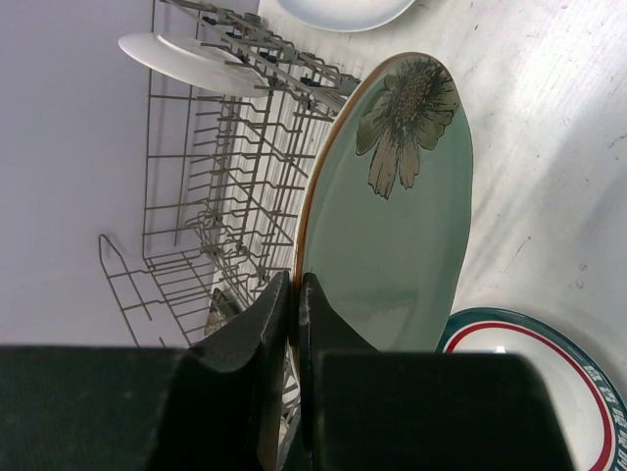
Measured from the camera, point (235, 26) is 20.5 in away.
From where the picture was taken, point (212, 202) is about 31.5 in away.
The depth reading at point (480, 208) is 15.0 in.
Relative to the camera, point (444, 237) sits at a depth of 10.4 in.
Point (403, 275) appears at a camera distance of 9.0 in.
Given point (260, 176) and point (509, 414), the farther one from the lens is point (260, 176).
